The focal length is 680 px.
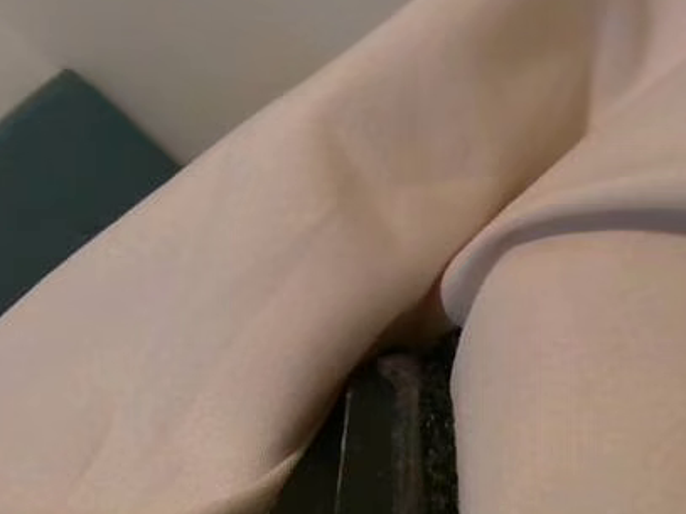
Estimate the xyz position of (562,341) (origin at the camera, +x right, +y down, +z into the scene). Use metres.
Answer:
(0.020, 0.008, 0.060)

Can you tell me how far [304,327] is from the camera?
78 mm

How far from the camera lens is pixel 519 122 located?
98mm

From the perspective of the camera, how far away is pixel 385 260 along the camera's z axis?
0.083 meters

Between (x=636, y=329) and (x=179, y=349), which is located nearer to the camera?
(x=636, y=329)

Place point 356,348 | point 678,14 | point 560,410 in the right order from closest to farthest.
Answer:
point 560,410, point 356,348, point 678,14

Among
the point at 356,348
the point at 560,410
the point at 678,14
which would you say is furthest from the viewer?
the point at 678,14

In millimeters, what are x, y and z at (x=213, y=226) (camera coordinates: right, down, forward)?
(-18, -4, 96)

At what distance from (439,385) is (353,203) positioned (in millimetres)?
29

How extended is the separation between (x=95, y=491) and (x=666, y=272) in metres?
0.064

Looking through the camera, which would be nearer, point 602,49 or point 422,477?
point 422,477

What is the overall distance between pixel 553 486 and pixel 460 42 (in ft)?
0.226

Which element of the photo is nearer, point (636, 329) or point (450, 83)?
point (636, 329)

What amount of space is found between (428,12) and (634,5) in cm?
3.1

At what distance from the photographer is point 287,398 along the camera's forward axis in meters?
0.073

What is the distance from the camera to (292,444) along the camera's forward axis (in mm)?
71

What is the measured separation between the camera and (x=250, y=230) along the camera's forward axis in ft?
0.301

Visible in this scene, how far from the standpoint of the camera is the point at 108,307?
3.91 inches

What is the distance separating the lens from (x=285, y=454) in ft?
0.230

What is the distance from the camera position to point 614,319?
0.195 feet

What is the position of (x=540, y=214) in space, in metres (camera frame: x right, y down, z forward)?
(0.021, -0.004, 0.070)

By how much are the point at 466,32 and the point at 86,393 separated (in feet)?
0.241

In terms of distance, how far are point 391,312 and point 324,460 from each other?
0.067 ft
